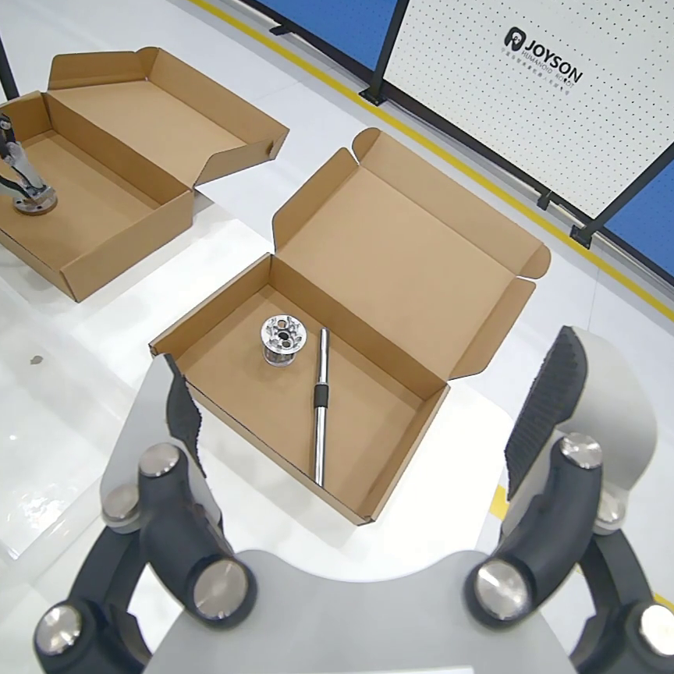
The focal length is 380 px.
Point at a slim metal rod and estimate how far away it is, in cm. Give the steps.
Location: (325, 334)
Endpoints: (318, 484), (322, 327)
Size in the image = sqrt((322 - 318)**2 + (484 - 327)**2) = 157 px
Actual size ~ 20.2 cm
Depth = focal length * actual size / size in the image = 380 * 20.2 / 157 = 48.9 cm
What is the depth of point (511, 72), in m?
1.480
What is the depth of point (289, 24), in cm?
168.4
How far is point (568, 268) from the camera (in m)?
1.580
